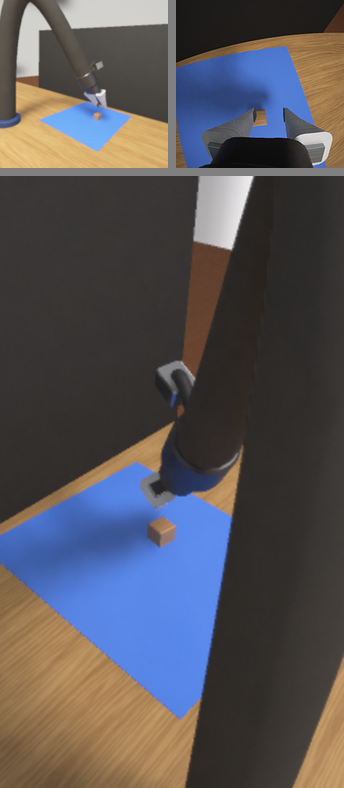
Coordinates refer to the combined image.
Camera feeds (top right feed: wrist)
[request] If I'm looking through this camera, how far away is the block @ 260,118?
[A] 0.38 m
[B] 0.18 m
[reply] B
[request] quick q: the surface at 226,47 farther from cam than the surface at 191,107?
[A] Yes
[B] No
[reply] A
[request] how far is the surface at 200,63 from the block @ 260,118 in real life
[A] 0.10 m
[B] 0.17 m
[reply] B
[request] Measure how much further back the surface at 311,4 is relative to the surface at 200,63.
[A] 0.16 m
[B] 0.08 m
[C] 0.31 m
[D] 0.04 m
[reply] C
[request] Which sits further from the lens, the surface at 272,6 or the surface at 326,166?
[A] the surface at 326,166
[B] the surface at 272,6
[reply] B
